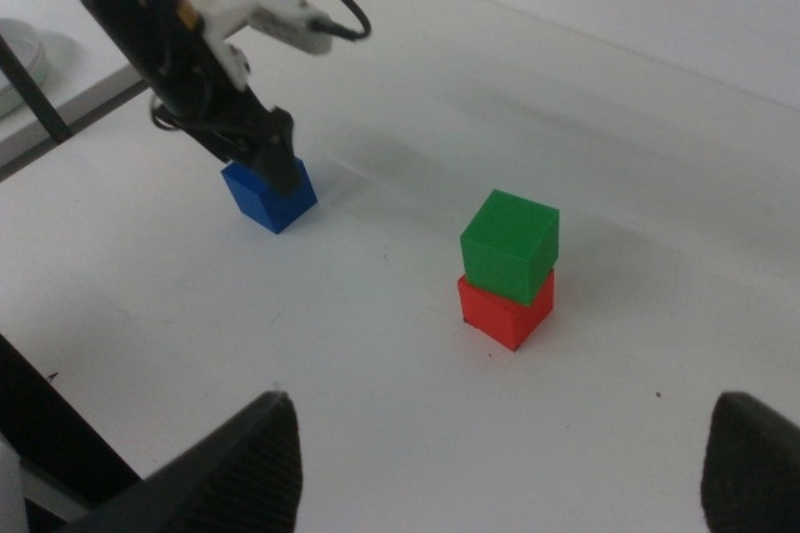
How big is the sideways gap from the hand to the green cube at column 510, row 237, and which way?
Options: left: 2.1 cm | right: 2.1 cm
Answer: right: 2.1 cm
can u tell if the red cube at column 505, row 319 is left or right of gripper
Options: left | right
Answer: right
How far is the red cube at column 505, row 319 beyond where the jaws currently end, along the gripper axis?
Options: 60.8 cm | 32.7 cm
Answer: 32.7 cm
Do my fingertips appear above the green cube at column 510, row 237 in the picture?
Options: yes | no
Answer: no
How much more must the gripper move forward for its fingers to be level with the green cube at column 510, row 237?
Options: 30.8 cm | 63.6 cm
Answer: 30.8 cm
